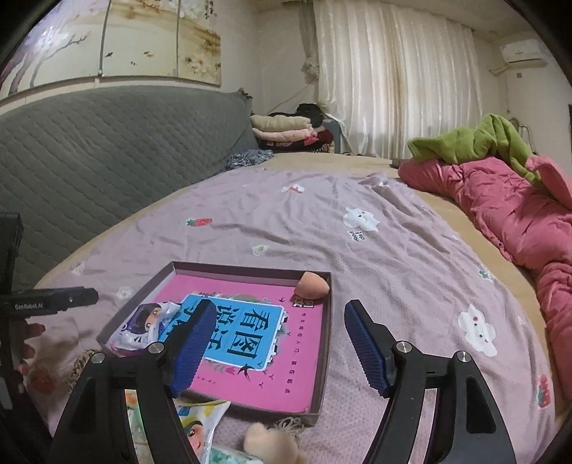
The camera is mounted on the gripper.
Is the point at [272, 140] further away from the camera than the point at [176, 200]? yes
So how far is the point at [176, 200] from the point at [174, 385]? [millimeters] 797 mm
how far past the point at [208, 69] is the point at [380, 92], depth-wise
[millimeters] 665 mm
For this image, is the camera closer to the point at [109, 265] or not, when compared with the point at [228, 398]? no
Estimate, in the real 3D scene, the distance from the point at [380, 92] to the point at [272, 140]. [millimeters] 1524 mm
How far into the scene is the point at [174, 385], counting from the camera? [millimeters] 57 mm
